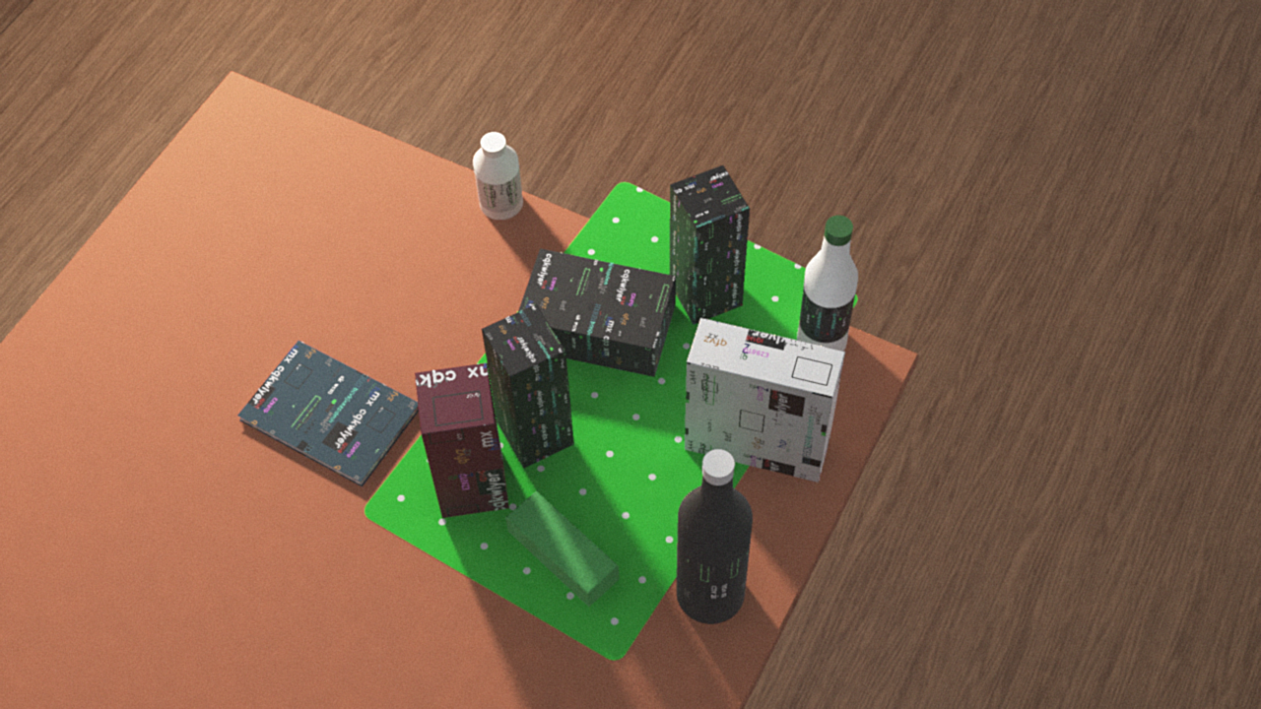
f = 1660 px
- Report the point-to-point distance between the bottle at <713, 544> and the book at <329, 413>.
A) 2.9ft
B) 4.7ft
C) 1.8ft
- C) 1.8ft
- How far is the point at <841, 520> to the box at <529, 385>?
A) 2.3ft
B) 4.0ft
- B) 4.0ft
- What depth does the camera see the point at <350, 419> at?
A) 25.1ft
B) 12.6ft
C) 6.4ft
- C) 6.4ft
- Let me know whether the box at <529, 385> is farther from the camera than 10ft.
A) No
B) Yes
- A) No
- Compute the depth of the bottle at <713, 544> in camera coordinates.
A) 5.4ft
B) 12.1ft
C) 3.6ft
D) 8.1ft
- A) 5.4ft
